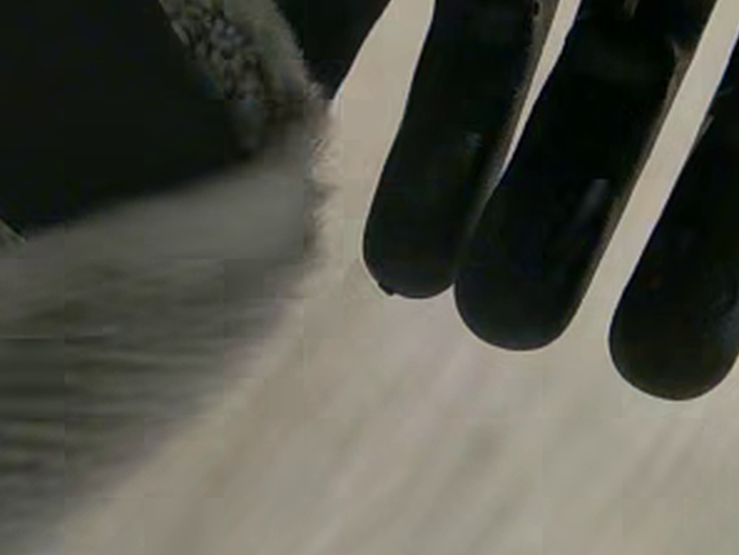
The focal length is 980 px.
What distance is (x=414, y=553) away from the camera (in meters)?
0.566

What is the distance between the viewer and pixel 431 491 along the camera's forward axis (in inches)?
22.73

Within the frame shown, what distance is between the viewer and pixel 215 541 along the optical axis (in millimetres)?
579

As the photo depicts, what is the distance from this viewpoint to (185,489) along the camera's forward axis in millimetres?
591

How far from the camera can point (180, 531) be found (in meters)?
0.583

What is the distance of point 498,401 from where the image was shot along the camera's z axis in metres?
0.592

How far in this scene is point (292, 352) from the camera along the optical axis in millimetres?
614

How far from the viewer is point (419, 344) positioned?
608 millimetres

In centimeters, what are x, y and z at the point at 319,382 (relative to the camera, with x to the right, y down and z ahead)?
(-3.1, 6.5, 60.5)

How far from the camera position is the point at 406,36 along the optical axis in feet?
2.218
